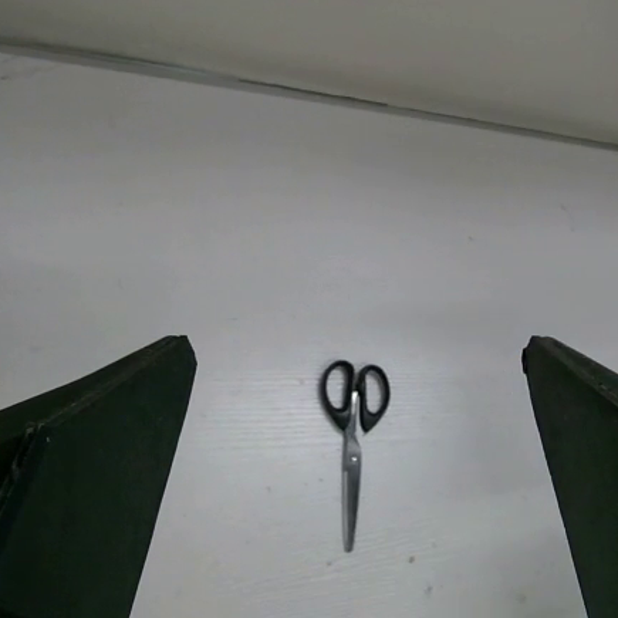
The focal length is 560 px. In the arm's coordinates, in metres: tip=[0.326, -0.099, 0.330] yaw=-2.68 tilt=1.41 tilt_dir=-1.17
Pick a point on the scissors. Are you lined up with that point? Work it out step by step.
Scissors: at (343, 414)
Where the gripper would land if lowered vertically: (216, 507)
Gap right in the picture ≈ 0.096 m
Gap up in the picture ≈ 0.081 m
Picture right, in the arm's axes = (cos(yaw), sin(yaw)) = (cos(-2.68), sin(-2.68)) = (-0.895, -0.445)
Picture up, in the arm's axes = (-sin(yaw), cos(yaw)) = (0.445, -0.895)
Move = gap right × picture right + gap up × picture up = 0.096 × (-0.895, -0.445) + 0.081 × (0.445, -0.895) = (-0.050, -0.115) m
Goal = tip + move = (0.326, -0.099) + (-0.050, -0.115) = (0.276, -0.214) m
Length of the move = √((-0.050)² + (-0.115)²) = 0.125 m
Lined up (within 0.02 m)? 0.125 ≥ 0.02, so no
